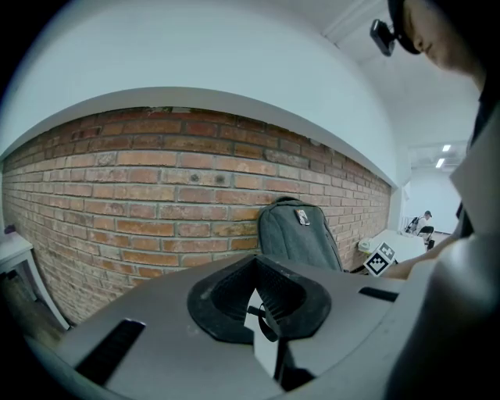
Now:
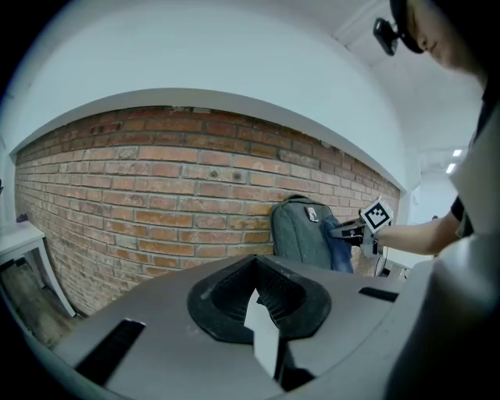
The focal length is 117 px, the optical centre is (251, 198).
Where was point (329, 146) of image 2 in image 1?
[318, 144]
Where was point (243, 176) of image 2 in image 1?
[226, 179]
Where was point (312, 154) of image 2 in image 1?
[300, 153]
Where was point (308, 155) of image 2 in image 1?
[296, 154]
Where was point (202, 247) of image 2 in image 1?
[187, 256]
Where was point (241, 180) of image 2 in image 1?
[225, 184]
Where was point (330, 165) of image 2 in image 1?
[320, 164]
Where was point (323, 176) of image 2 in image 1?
[313, 176]
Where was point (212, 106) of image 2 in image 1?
[193, 106]
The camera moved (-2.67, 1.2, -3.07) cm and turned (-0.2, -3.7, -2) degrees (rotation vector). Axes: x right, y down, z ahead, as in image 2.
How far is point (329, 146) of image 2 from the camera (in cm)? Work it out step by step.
In image 1: (318, 144)
Lens distortion: too large to triangulate
Estimated depth ≈ 54.4 cm
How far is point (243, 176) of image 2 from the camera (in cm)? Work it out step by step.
In image 1: (226, 179)
Lens distortion: small
Without the rotation = (226, 179) rotated by (0.2, 3.7, 2) degrees = (234, 178)
Disparity in x = 234 - 243 = -9 px, too small to triangulate
Estimated depth ≈ 43.6 cm
